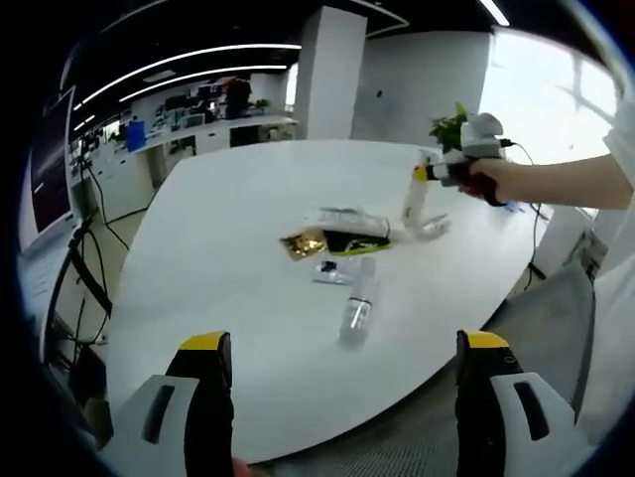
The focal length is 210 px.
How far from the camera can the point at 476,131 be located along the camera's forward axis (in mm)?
234

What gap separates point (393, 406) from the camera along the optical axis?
0.165 metres

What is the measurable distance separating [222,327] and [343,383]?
158 millimetres

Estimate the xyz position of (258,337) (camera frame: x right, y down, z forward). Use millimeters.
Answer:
(-92, 109, 217)

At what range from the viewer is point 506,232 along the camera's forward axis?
1.637ft

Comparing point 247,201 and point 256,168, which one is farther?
point 256,168

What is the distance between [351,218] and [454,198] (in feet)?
1.553

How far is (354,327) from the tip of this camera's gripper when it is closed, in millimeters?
105

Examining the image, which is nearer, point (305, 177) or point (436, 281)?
point (436, 281)

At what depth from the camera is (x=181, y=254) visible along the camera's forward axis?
11.85 inches

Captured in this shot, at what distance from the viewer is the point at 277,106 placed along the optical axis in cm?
405.3

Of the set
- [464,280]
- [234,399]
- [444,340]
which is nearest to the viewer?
[234,399]

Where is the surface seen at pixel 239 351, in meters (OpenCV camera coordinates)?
(-0.111, 0.121, 0.198)

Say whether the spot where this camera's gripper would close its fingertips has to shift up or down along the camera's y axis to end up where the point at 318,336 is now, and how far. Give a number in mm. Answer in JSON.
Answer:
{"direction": "down", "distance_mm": 57}

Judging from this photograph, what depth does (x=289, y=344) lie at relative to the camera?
8.51 inches

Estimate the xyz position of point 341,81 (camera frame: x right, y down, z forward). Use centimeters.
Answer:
(5.9, -219.2, 221.7)

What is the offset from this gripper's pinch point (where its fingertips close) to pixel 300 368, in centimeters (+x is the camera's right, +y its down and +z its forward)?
(-3.7, 8.2, 7.0)

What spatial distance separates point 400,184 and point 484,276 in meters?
0.421

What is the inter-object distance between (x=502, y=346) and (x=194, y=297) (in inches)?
13.12

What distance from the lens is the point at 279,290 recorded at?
0.277 m

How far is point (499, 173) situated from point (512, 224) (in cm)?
51.9

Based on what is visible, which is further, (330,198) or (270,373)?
(330,198)

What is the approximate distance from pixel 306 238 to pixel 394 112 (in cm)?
305.1

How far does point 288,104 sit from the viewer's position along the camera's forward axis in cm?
399.7

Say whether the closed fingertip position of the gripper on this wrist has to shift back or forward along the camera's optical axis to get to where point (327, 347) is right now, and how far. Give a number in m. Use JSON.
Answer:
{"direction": "forward", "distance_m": 0.094}

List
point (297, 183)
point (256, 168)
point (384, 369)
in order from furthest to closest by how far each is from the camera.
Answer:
point (256, 168) > point (297, 183) > point (384, 369)

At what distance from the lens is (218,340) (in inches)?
3.49
